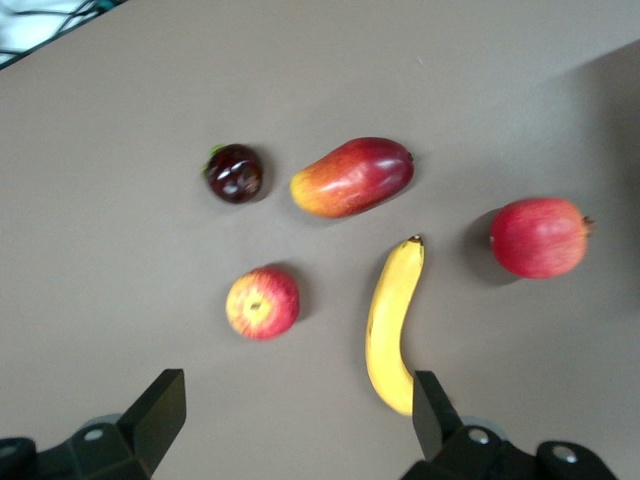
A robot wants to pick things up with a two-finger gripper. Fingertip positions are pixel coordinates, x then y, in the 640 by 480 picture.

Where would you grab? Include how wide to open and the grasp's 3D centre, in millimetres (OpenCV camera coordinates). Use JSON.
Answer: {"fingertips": [[230, 213], [249, 137]], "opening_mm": 83, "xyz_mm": [-88, -72, 410]}

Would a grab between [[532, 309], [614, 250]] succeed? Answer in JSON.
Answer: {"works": false, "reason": "misses"}

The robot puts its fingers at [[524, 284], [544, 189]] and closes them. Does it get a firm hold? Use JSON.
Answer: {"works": true}

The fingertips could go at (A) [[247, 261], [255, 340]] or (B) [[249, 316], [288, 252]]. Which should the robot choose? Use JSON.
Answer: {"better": "A", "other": "finger_hits_object"}

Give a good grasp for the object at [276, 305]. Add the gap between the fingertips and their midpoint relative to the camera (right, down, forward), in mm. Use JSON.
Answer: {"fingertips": [[239, 267], [296, 332]], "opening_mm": 90, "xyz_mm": [-58, 58, 403]}

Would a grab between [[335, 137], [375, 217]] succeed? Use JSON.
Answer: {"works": true}

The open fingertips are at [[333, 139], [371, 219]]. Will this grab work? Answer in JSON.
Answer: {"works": true}

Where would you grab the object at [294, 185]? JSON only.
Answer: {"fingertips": [[332, 140], [372, 218]]}

